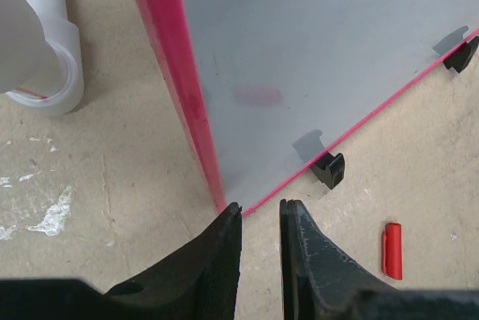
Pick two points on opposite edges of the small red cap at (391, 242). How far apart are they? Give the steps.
Actual span ≈ 4.2 cm
Edge pixels: (391, 221), (391, 278)
Span in pixels = 278 - 221 = 57 px
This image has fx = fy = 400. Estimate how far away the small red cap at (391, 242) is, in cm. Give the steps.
Depth = focal length * actual span / span in pixels = 400 * 4.2 / 57 = 29.5 cm
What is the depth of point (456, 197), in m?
0.337
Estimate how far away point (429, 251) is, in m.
0.325
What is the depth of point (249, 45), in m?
0.102
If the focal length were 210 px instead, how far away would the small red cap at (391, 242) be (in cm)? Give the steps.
Depth = focal length * actual span / span in pixels = 210 * 4.2 / 57 = 15.5 cm
